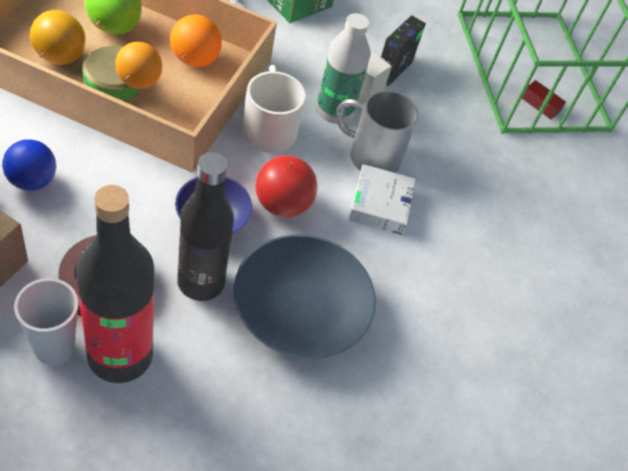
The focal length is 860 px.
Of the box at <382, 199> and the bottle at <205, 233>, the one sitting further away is the box.
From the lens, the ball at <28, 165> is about 105.9 centimeters away.
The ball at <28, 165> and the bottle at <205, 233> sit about 27.5 centimeters from each other.
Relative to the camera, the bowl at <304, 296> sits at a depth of 107.9 centimeters.
